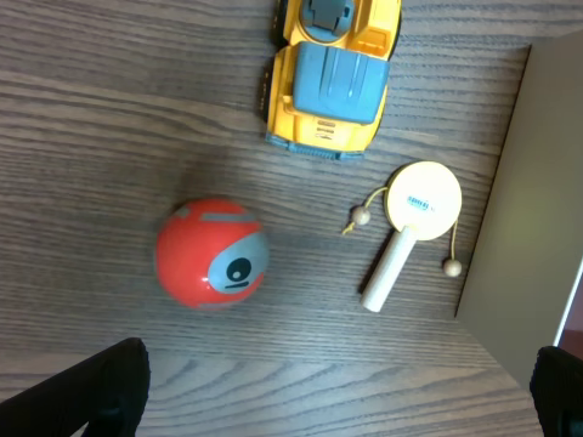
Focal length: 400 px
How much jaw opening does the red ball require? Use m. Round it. 0.05
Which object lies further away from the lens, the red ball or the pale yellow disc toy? pale yellow disc toy
